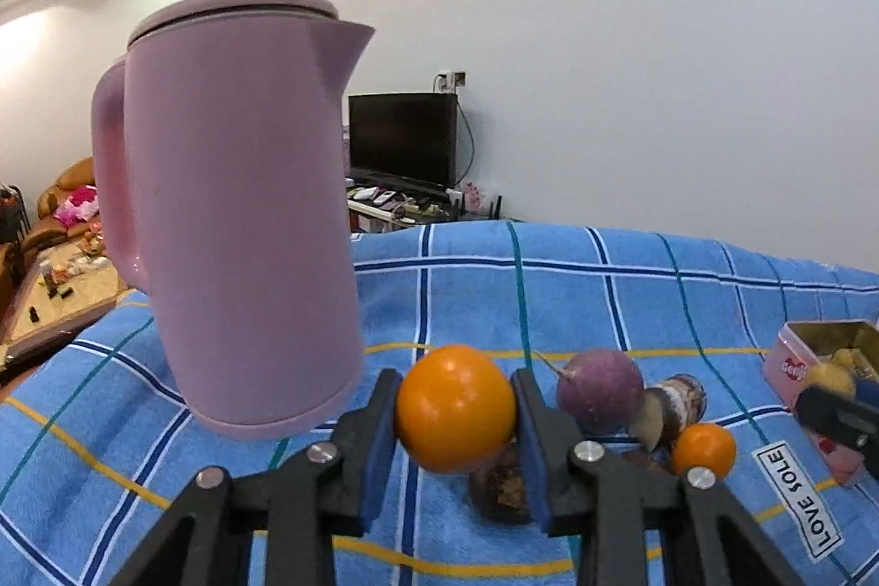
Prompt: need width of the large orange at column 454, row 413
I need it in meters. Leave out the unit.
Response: 0.034

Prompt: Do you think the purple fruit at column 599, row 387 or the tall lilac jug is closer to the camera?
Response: tall lilac jug

